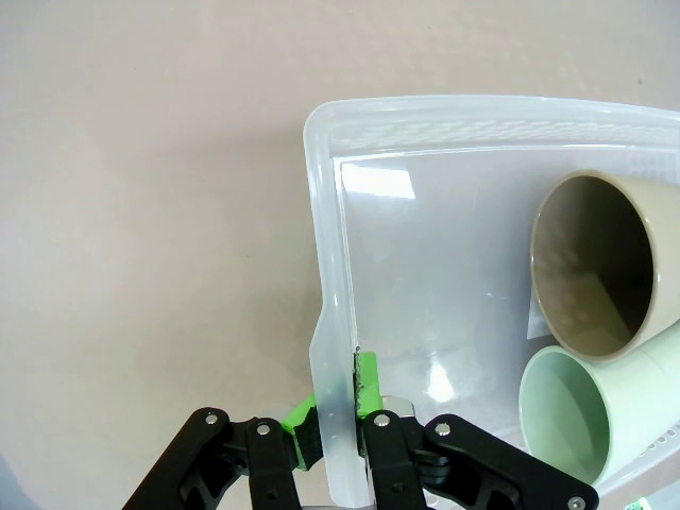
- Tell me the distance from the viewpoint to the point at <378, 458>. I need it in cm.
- 8.9 centimetres
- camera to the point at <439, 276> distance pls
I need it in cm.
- 19.2 centimetres
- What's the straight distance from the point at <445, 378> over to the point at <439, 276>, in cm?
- 6.2 centimetres
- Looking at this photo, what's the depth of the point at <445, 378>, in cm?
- 20.7 centimetres
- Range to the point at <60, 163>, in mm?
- 216 millimetres
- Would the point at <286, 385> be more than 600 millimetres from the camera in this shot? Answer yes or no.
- No
